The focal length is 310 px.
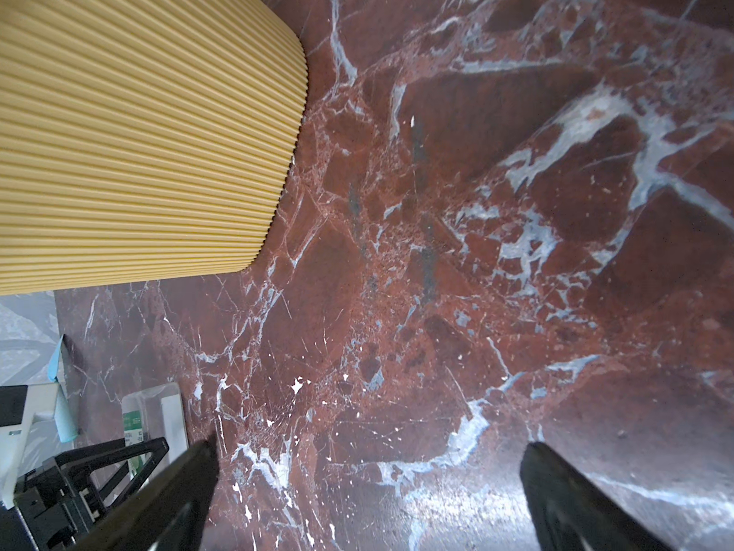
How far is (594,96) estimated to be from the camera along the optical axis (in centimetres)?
13.5

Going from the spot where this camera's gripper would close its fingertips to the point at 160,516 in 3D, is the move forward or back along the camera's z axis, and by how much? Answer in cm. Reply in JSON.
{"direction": "back", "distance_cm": 2.6}

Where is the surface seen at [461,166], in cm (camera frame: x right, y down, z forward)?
(5.1, -5.5, 16.8)

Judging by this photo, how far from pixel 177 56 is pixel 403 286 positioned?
16.5 cm

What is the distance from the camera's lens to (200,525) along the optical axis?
84mm

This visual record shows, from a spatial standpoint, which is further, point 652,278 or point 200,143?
point 200,143

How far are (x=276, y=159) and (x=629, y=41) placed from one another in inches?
7.95

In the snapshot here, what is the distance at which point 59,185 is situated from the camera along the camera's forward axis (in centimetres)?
14.3

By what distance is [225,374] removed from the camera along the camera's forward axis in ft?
0.987

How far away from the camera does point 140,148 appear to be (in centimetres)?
16.1

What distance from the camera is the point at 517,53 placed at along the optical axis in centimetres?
15.1

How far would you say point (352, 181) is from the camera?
209 mm

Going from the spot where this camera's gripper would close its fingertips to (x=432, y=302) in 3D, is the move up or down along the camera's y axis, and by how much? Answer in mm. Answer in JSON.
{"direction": "up", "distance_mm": 37}

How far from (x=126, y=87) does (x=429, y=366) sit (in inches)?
7.96

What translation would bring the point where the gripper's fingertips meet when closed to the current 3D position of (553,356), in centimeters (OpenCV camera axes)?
(8.9, -1.6, 5.1)

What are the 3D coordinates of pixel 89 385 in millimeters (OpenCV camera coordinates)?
(-501, 185, 552)

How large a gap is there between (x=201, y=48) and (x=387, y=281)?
0.157 m

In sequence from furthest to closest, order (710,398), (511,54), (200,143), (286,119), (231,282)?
1. (231,282)
2. (286,119)
3. (200,143)
4. (511,54)
5. (710,398)

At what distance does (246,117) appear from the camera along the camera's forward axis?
19.9 cm

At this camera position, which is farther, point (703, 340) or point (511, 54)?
point (511, 54)

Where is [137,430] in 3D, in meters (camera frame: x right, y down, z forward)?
(-0.252, 0.159, 0.336)

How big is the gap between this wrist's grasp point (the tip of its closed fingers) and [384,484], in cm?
13.0

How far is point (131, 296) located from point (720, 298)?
1.827 feet

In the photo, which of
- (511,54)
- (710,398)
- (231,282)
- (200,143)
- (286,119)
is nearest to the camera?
(710,398)

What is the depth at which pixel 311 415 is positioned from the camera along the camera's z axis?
236 millimetres

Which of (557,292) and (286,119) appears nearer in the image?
(557,292)

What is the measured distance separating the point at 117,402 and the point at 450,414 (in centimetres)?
53.4
